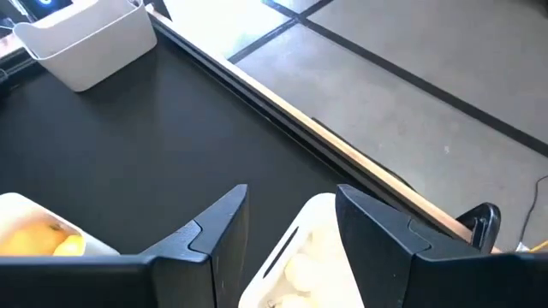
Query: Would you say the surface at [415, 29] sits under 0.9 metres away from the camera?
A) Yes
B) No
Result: B
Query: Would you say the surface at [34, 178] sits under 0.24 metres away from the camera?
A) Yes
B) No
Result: B
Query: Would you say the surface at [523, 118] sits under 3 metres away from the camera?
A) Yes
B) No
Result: A
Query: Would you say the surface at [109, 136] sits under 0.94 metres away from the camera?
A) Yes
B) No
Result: A
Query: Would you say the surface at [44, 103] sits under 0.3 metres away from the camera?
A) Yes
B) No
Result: B
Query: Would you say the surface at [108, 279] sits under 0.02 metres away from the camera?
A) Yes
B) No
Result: B
